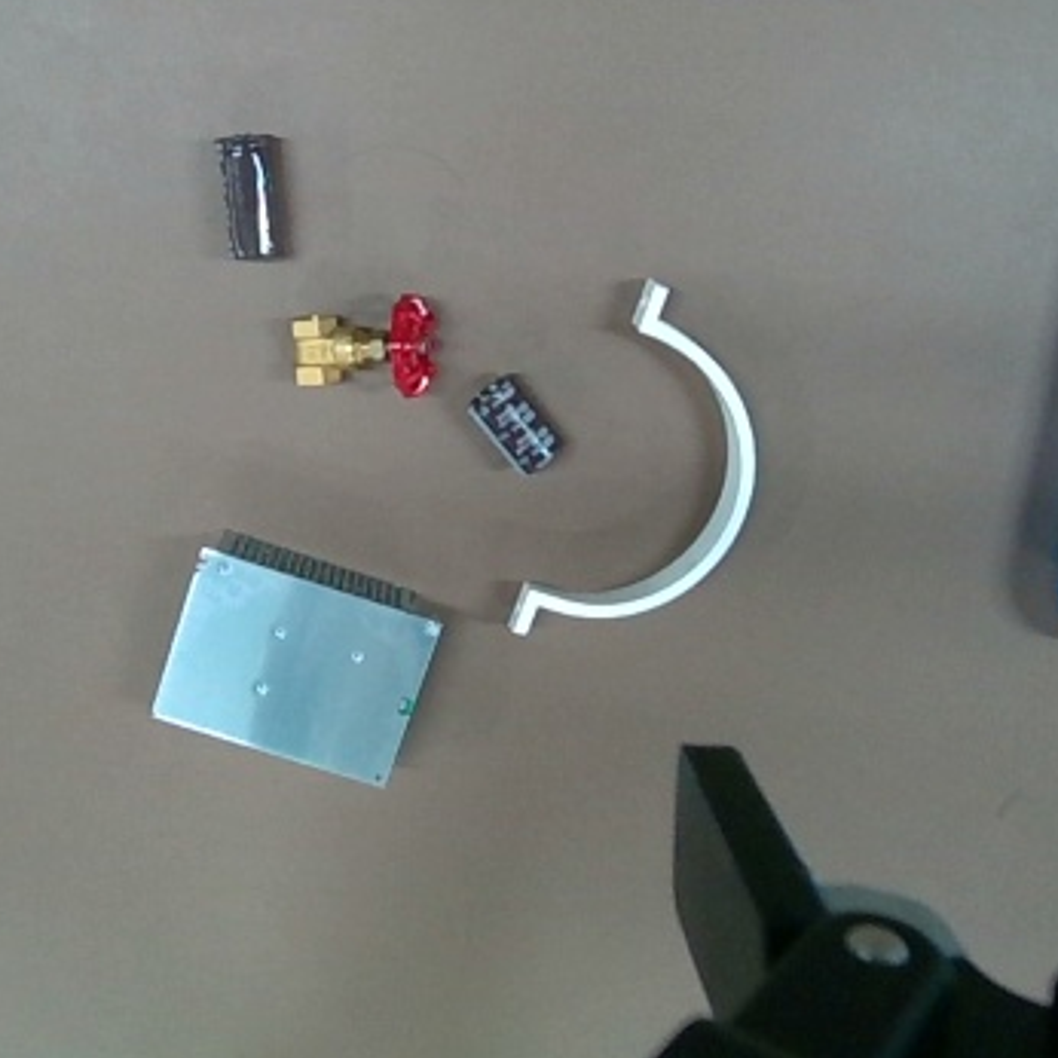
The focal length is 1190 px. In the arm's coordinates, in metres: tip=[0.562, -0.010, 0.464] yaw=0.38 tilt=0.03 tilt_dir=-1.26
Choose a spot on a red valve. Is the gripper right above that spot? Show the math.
Red valve: at (408, 347)
Where the gripper would land: (385, 372)
Offset right in the image: about 0.013 m
Offset up in the image: about 0.019 m
Image right, in the arm's axes = (cos(yaw), sin(yaw)) = (cos(0.38), sin(0.38)) = (0.929, 0.371)
Image up, in the arm's axes = (-sin(yaw), cos(yaw)) = (-0.371, 0.929)
Move = offset right * image right + offset up * image up = 0.013 * (0.929, 0.371) + 0.019 * (-0.371, 0.929) = (0.005, 0.022) m
Goal = tip + move = (0.562, -0.010) + (0.005, 0.022) = (0.567, 0.012) m
Distance to move = sqrt(0.005^2 + 0.022^2) = 0.023 m
Lined up (within 0.02 m)? 0.023 >= 0.02, so no
